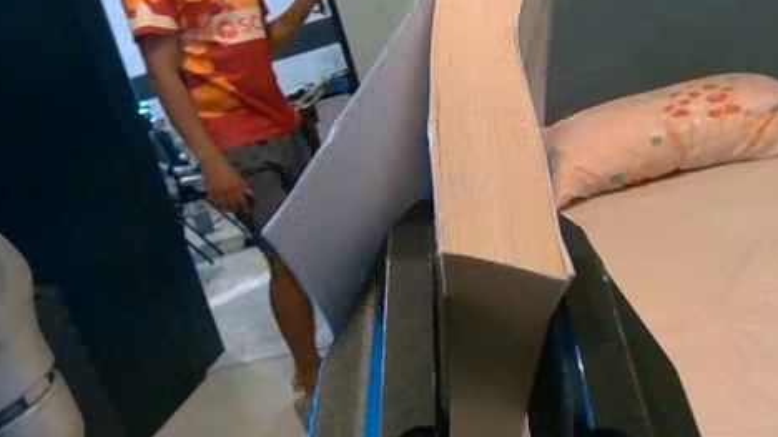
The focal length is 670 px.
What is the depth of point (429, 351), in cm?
6.5
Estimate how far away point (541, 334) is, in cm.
7.4
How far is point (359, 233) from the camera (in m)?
0.093
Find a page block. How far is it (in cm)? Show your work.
Position in the image: (489, 115)
Edge pixels: (434, 201), (552, 198)
Size in pixels = √((552 - 434)² + (201 - 198)²) = 118 px
True size ≈ 1.4 cm
Depth = focal length · true size / size in pixels = 670 · 1.4 / 118 = 7.9 cm
